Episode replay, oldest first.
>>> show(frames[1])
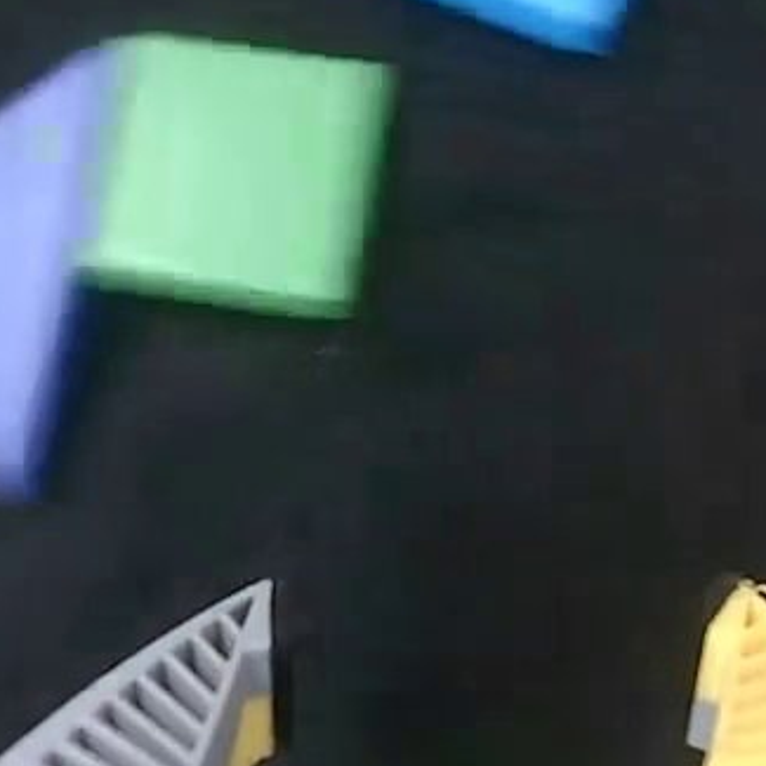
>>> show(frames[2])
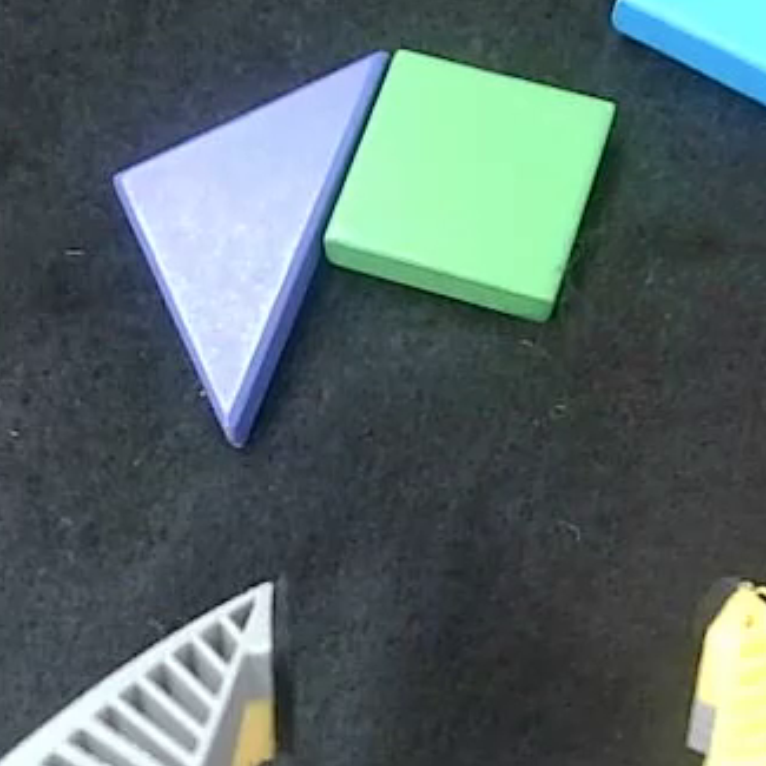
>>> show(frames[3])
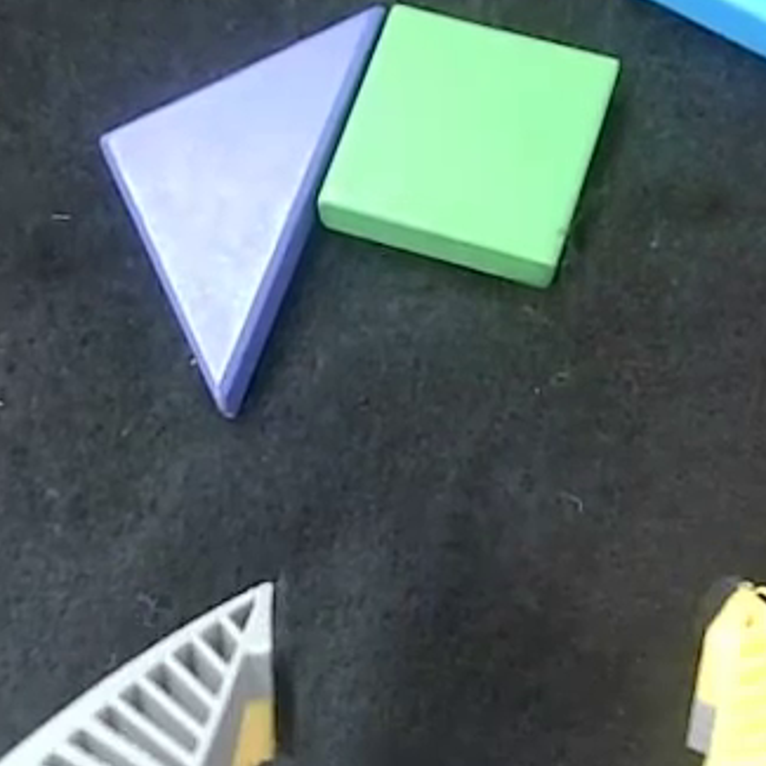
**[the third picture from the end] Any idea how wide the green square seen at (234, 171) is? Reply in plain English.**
Looks like 3.9 cm.

